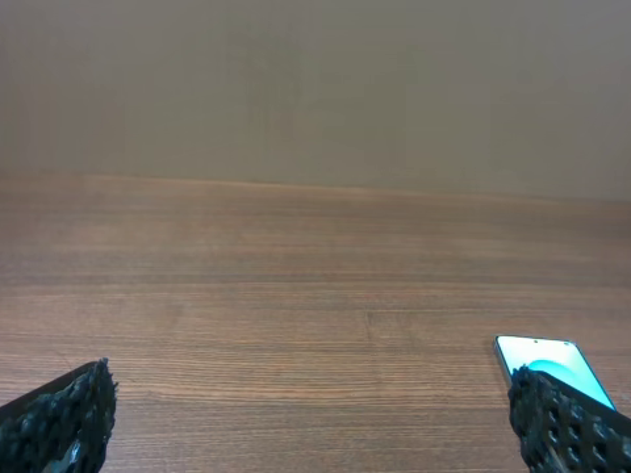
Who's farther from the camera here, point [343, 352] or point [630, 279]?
Point [630, 279] is further.
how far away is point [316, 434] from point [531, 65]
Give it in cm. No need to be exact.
It comes to 53cm.
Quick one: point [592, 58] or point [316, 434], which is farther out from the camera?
Point [592, 58] is the more distant one.
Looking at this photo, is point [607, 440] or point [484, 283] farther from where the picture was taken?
My answer is point [484, 283].
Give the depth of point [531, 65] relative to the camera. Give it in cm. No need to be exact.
About 55cm from the camera.
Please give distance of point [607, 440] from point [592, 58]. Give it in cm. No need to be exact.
Close to 64cm.
